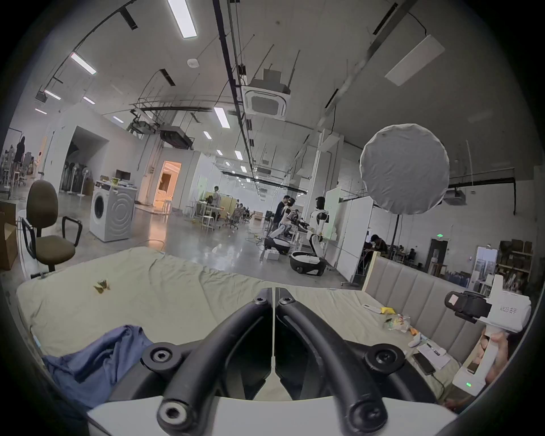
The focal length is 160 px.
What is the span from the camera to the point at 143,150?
5.329m

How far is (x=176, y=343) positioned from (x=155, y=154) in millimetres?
8231

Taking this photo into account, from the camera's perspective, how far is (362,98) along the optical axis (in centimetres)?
351.8

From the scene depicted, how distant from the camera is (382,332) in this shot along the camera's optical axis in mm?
599

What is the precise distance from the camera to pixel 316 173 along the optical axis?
6.229m

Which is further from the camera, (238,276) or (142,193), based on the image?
(142,193)

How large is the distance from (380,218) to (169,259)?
32.394 feet

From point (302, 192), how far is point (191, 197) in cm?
517.4

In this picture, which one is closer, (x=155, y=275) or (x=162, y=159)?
(x=155, y=275)

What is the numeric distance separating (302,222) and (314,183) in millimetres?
3767

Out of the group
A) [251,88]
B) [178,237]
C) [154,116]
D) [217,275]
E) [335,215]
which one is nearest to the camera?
[217,275]

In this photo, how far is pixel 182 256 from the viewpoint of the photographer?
242.6 cm

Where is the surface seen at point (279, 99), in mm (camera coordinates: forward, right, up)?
(2708, 131, 2419)

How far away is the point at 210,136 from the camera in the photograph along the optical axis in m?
6.946

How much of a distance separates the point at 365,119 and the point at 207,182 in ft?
24.056

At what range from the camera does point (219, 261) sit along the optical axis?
2729 mm

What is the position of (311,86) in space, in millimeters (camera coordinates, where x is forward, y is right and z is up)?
(3904, 1225, 4170)

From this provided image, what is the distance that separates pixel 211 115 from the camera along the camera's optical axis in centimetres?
598.9

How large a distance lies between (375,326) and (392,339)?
145 mm

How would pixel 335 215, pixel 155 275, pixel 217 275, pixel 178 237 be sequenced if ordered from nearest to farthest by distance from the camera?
1. pixel 155 275
2. pixel 217 275
3. pixel 178 237
4. pixel 335 215

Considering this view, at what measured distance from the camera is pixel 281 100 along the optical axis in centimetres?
272.1

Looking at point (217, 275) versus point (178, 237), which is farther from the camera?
point (178, 237)

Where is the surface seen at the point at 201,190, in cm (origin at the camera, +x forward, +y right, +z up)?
(721.7, -340.4, 137.7)
